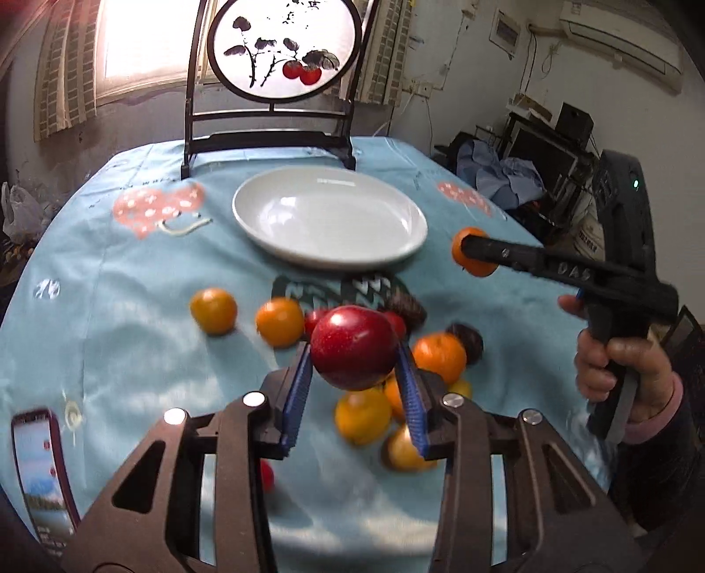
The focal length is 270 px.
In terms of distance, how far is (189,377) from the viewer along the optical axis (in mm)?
171

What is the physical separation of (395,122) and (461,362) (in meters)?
1.306

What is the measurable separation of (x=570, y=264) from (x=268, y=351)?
22.3cm

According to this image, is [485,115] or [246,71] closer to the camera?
[246,71]

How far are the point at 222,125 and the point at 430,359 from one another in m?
1.141

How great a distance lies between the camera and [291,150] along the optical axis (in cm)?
57.8

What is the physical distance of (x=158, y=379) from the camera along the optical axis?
0.160 meters

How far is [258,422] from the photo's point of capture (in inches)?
2.64

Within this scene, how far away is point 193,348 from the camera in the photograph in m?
0.189

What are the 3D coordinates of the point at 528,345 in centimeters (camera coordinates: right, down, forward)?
(20.4, 7.6, 26.1)

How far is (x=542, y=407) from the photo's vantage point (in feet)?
0.650

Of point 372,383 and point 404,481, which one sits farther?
point 404,481

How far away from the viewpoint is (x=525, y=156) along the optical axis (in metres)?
1.228

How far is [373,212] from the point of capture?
401 millimetres

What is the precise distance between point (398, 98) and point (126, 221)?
1.116 meters

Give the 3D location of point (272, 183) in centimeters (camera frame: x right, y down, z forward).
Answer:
(-12.1, -14.5, 38.0)

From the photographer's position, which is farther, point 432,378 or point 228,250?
point 228,250
